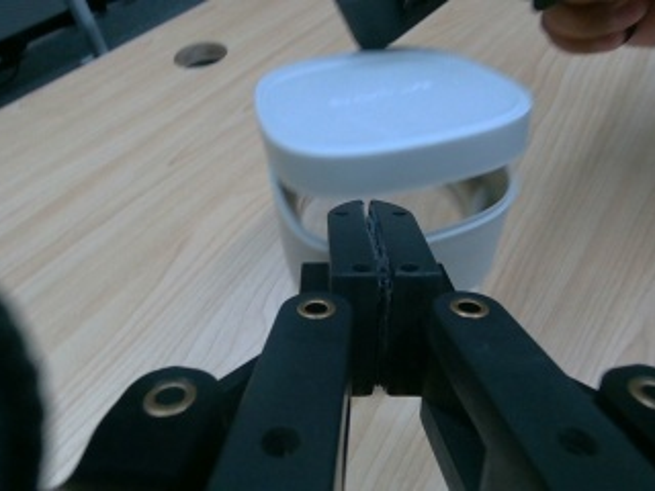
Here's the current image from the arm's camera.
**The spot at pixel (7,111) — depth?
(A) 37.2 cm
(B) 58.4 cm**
A

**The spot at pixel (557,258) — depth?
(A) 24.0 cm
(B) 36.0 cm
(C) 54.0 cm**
A

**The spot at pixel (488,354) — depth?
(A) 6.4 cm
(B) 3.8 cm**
A

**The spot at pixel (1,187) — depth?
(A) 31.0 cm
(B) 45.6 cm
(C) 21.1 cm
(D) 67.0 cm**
A

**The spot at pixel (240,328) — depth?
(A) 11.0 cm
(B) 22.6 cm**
B

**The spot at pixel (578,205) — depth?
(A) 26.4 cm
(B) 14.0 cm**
A

